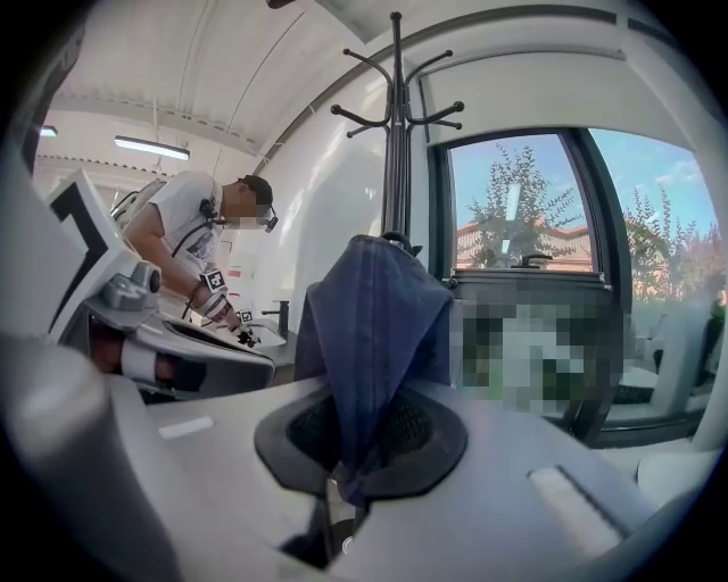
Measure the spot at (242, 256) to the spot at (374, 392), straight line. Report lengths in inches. 70.3
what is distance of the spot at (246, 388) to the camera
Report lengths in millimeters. 99
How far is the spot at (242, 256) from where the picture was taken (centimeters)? 139.7
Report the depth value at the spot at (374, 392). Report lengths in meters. 0.080
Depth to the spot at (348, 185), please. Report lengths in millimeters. 712
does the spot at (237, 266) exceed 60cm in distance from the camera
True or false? true
